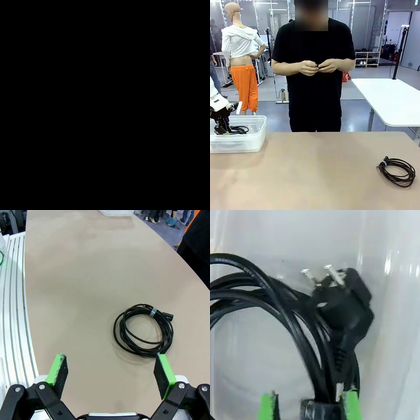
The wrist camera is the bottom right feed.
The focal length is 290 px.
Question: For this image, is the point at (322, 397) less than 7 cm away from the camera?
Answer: No.

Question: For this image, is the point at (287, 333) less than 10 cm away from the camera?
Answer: No.

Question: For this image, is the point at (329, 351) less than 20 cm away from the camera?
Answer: Yes.

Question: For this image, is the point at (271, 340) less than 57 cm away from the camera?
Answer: Yes.

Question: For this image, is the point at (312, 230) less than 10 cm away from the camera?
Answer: No.

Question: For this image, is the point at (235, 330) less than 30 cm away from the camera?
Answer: Yes.

